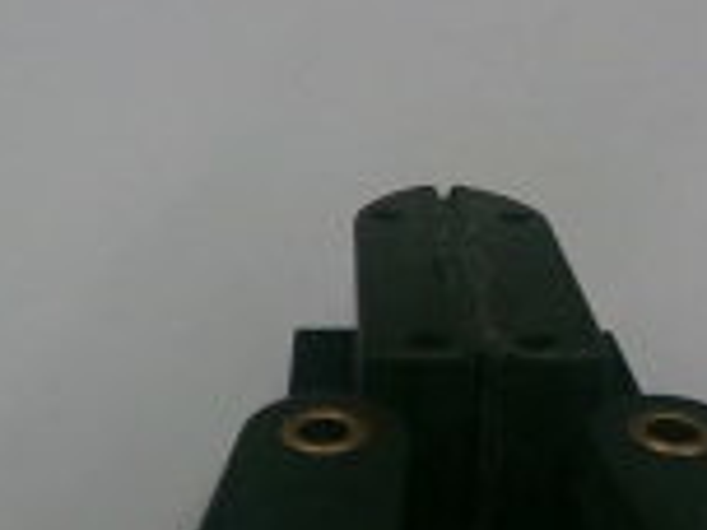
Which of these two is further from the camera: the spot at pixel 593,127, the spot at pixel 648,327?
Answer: The spot at pixel 593,127
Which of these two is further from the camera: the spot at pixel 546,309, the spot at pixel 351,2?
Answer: The spot at pixel 351,2
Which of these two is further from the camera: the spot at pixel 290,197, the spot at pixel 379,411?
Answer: The spot at pixel 290,197
